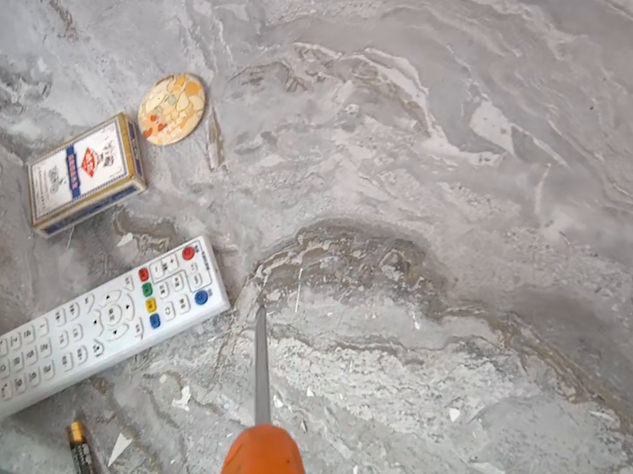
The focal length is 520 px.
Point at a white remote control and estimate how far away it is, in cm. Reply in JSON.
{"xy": [166, 296], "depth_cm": 32.5}
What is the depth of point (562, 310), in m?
0.269
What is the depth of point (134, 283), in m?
0.338
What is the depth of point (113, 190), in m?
0.374
